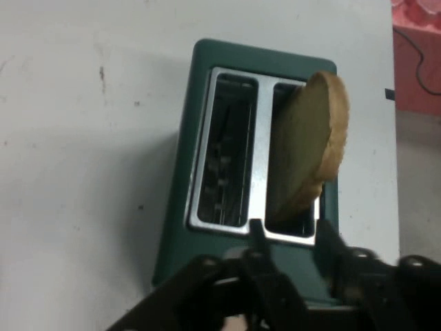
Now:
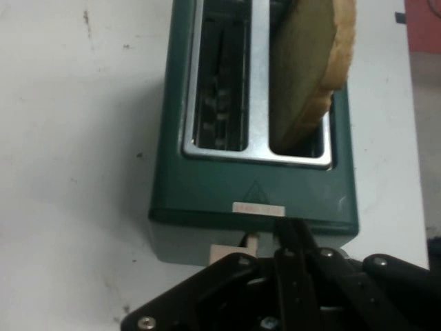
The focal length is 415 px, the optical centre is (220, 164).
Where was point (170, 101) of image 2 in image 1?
[180, 175]
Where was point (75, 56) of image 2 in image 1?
[89, 109]
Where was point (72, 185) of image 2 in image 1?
[75, 233]
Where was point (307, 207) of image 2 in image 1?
[296, 284]
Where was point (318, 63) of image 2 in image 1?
[313, 155]
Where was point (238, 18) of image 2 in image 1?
[244, 99]
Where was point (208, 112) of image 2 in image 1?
[210, 177]
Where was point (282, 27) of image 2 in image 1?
[282, 111]
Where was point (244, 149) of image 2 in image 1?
[242, 225]
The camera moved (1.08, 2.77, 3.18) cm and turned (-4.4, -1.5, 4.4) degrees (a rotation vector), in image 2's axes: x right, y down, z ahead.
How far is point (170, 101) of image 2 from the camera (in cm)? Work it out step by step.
Match in image 1: (180, 175)
Lens distortion: small
Corrected for the turn = (180, 175) rotated by (4.4, 1.5, -4.4) degrees = (191, 146)
Disparity in y = 146 - 101 = 45 px
Pixels from centre = 146 - 164 = -18 px
Depth = (focal length * move down - pixels from centre * move ahead) / disparity = (415 * 2.77 - (-18) * 3.18) / 45 = (1149.55 - (-57.24)) / 45 = 1206.79 / 45 = 26.8 cm
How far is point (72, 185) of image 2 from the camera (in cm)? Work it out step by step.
Match in image 1: (75, 233)
Lens distortion: small
Corrected for the turn = (75, 233) rotated by (4.4, 1.5, -4.4) degrees = (93, 210)
Disparity in y = 210 - 185 = 25 px
Pixels from centre = 210 - 164 = 46 px
Depth = (focal length * move down - pixels from centre * move ahead) / disparity = (415 * 2.77 - 46 * 3.18) / 25 = (1149.55 - 146.28) / 25 = 1003.27 / 25 = 40.1 cm
